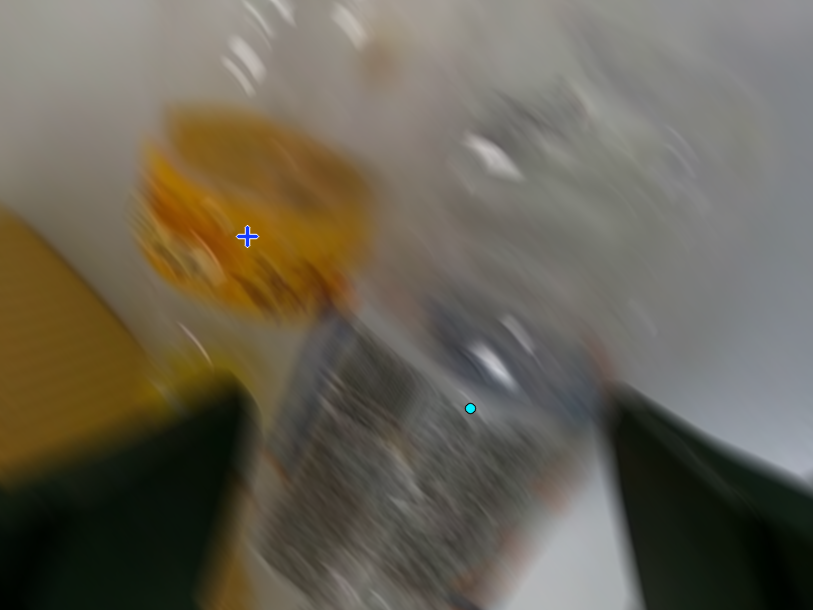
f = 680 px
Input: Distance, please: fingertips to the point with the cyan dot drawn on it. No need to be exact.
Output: about 20 millimeters
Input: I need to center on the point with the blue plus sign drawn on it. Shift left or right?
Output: left
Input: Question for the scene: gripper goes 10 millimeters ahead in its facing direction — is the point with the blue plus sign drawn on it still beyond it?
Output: yes
